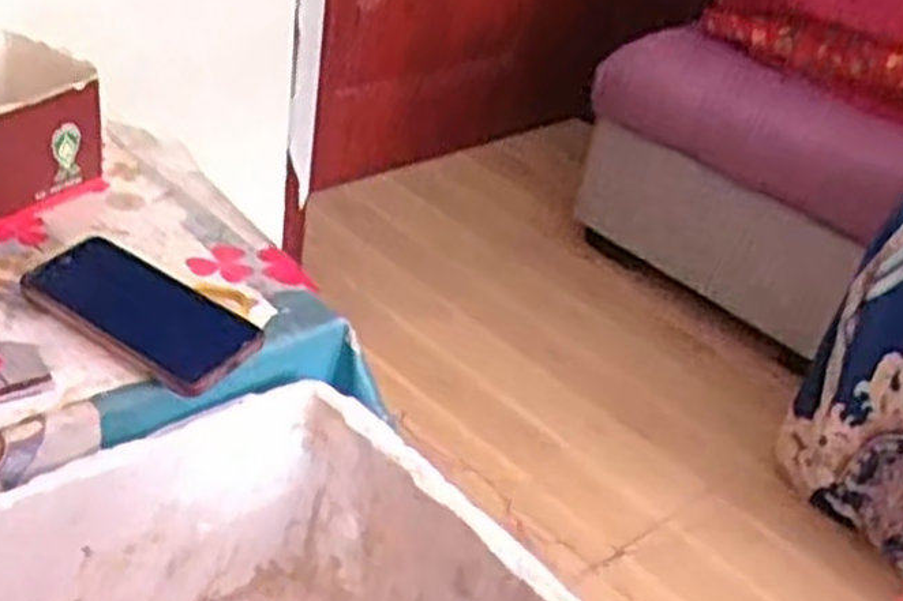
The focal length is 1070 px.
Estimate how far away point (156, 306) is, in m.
0.711
